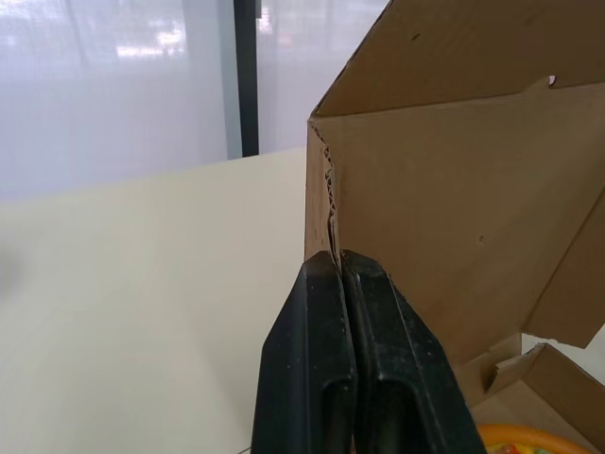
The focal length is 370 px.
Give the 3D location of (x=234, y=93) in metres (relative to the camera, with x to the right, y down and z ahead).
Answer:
(-0.139, -0.272, 0.759)

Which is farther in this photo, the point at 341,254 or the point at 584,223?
the point at 584,223

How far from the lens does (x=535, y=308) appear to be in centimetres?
26.1

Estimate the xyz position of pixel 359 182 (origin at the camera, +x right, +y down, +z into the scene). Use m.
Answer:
(0.019, -0.016, 0.130)

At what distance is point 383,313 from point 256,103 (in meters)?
0.769

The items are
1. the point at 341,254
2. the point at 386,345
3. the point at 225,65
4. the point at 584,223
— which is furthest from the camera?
the point at 225,65

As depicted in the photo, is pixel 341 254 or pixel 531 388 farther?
pixel 531 388

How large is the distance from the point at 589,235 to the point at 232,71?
0.671 meters

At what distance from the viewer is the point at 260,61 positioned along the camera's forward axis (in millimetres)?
781

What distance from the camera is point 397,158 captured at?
0.134m

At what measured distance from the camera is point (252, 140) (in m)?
0.818

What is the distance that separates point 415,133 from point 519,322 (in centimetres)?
20.3

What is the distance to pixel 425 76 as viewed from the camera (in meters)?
0.111

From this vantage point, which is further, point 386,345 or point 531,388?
point 531,388

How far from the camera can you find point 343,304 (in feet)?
0.232

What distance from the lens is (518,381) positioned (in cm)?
27.8

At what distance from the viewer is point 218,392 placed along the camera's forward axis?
0.264m

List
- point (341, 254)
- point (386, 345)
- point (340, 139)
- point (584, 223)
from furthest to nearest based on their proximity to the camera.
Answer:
1. point (584, 223)
2. point (340, 139)
3. point (341, 254)
4. point (386, 345)

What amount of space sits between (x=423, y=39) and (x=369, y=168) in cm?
4.6

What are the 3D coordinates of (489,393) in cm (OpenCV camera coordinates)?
(13.2, 11.9, 26.6)

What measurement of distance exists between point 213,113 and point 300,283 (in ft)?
2.451

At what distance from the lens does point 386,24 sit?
0.082m

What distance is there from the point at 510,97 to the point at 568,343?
0.194 metres
